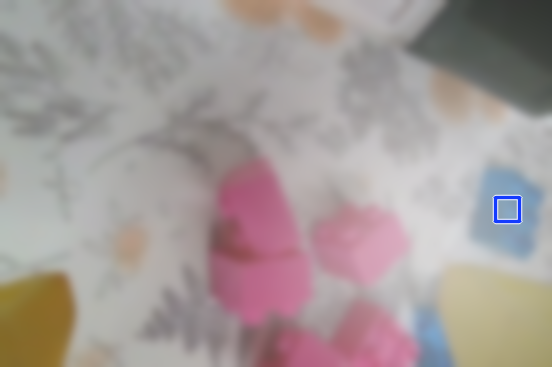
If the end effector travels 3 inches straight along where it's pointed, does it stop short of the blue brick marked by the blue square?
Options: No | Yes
Yes
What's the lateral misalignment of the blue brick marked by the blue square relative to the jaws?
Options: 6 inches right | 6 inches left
6 inches right
